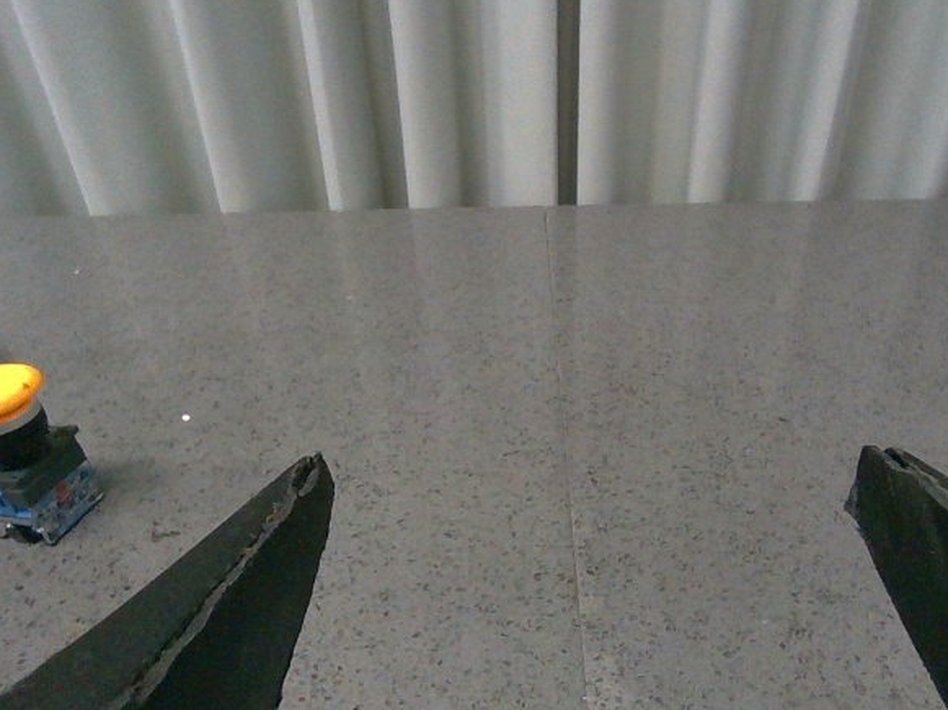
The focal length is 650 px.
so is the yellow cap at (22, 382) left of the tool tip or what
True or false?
True.
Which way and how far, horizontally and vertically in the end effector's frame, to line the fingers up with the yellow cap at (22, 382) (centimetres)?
21.5 centimetres to the left / 8.4 centimetres down.
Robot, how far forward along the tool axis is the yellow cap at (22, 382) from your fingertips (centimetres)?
14.2 centimetres.
